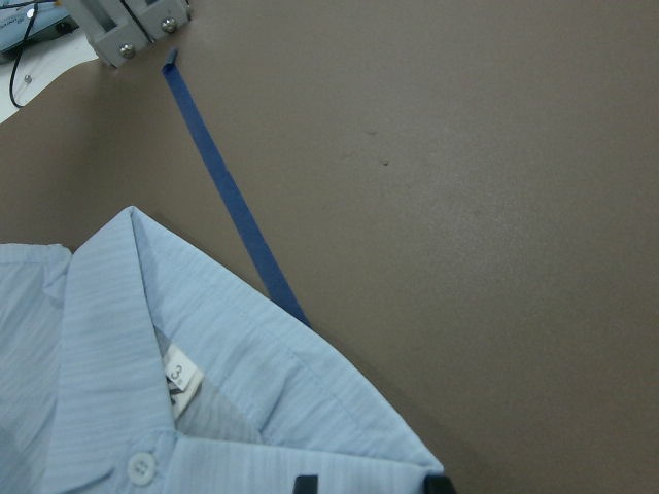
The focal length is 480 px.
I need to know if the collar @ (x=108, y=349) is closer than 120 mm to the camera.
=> Nope
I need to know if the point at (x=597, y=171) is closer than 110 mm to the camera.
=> Nope
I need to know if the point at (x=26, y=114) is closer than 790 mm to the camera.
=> Yep
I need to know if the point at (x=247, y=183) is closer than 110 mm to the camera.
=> Nope
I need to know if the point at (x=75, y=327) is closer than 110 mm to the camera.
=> Nope
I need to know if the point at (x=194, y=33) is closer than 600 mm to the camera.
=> Yep
